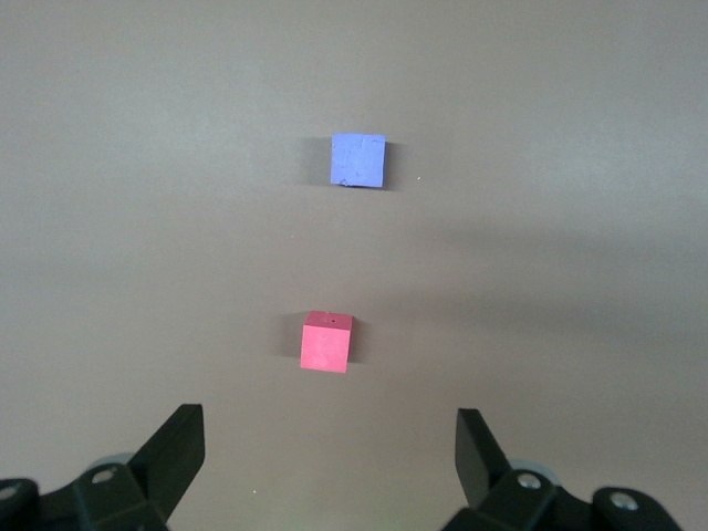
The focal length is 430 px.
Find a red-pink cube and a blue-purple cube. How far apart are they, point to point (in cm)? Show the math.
Red-pink cube: pixel (325, 331), depth ~ 54.4 cm
Blue-purple cube: pixel (357, 154), depth ~ 49.6 cm
Offset in the image plane ~ 21.5 cm
Depth offset = 54.4 - 49.6 = 4.8 cm
Straight-line distance = sqrt(offset in the image plane**2 + depth offset**2) = sqrt(21.5**2 + 4.8**2) = 22.0 cm
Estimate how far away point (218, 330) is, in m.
0.609
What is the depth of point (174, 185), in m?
0.568
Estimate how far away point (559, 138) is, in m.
0.544
